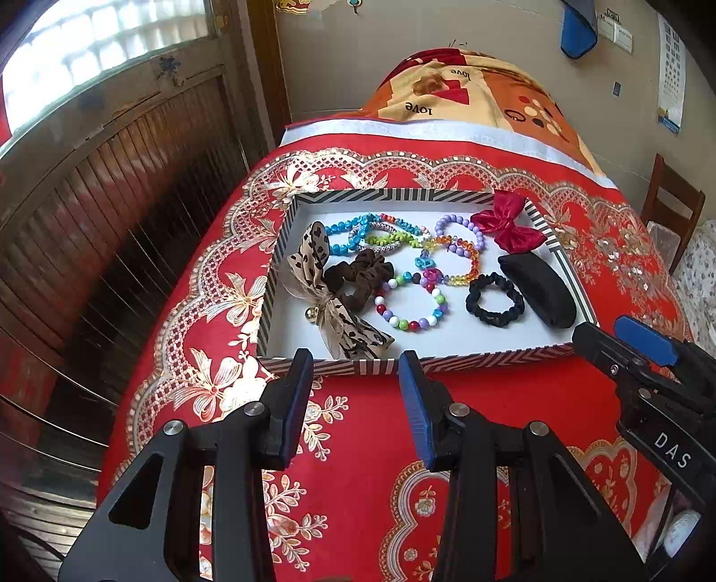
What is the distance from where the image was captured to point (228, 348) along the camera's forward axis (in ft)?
0.821

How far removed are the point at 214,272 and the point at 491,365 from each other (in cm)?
32.4

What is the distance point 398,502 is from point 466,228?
0.315 metres

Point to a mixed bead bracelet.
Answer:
(412, 305)

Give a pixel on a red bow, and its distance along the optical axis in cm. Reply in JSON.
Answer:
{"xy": [508, 226], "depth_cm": 29.4}

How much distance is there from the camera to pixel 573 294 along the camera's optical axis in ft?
0.784

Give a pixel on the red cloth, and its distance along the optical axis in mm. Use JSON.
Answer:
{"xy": [367, 430], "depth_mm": 201}

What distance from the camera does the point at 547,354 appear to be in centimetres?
20.4

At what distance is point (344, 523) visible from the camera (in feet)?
0.510

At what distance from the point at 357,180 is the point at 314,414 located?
0.326 m

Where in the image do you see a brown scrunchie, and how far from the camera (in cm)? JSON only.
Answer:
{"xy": [358, 280], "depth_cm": 26.3}

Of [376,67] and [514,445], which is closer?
[514,445]

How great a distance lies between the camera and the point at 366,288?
25.9 cm

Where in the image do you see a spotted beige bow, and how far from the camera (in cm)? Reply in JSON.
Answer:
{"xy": [322, 291], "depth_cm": 25.6}

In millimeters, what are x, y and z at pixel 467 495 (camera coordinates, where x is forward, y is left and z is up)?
(47, -26, -46)

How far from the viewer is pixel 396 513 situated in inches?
6.23

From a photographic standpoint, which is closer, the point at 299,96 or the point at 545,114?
the point at 545,114

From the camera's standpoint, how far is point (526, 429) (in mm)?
66

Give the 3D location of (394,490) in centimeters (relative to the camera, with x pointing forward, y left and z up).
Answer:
(17.0, -3.0, -15.0)

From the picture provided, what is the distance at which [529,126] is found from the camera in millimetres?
398

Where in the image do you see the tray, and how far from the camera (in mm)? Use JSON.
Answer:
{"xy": [470, 361], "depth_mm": 202}

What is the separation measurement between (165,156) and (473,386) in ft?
1.837

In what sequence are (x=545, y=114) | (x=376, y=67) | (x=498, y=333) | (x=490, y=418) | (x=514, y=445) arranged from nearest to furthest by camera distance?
(x=514, y=445), (x=490, y=418), (x=498, y=333), (x=545, y=114), (x=376, y=67)
